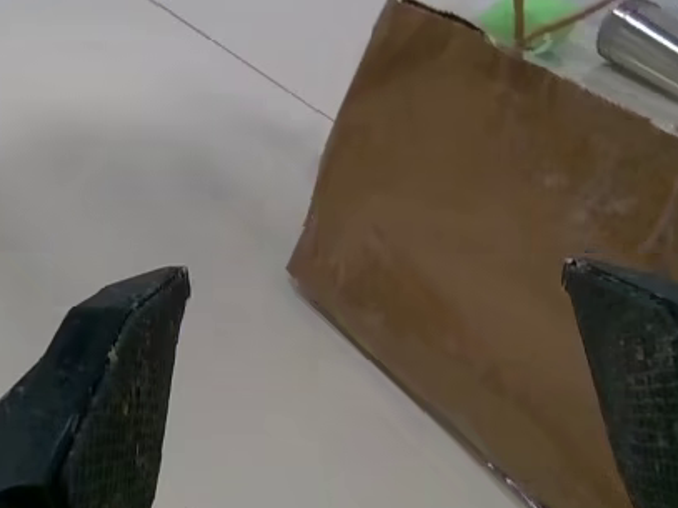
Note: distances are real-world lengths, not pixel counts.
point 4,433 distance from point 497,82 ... 20.5 centimeters.
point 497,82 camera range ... 23.1 centimeters.
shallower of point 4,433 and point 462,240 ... Point 4,433.
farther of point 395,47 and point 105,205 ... Point 105,205.
